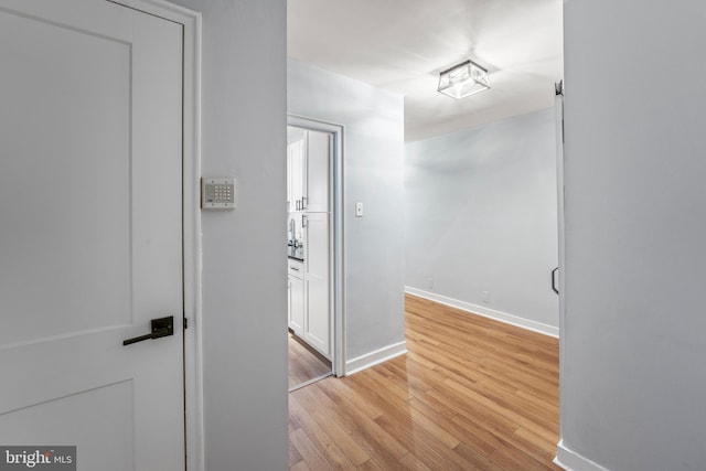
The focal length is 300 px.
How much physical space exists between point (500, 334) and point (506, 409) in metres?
1.45

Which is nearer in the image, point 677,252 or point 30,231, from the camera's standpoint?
point 30,231

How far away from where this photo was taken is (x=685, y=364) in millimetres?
1213

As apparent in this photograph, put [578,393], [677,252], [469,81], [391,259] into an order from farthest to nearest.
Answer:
[391,259]
[469,81]
[578,393]
[677,252]

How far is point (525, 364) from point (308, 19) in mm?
3195

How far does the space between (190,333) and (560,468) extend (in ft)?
6.44

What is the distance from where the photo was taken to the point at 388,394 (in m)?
2.27

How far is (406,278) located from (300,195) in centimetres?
269

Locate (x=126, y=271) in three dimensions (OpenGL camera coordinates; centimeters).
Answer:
(-75, -12, -99)

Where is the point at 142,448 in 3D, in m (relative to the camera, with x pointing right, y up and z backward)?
(-0.72, -0.72, -1.02)

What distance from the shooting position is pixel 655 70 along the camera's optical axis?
4.12 feet

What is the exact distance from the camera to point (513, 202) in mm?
3660

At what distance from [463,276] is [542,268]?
3.34ft

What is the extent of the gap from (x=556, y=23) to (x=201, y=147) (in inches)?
85.3

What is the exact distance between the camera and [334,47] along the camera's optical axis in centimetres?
207

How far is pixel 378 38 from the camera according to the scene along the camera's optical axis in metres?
1.97

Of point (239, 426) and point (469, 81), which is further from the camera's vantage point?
point (469, 81)

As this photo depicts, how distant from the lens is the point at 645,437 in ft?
4.32

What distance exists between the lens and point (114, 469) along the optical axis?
0.98 m

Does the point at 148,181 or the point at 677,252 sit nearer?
the point at 148,181

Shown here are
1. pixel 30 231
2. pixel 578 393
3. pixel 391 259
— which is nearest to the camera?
pixel 30 231

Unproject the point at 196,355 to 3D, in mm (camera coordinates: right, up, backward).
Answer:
(-579, -446, -1107)

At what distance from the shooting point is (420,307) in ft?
14.4
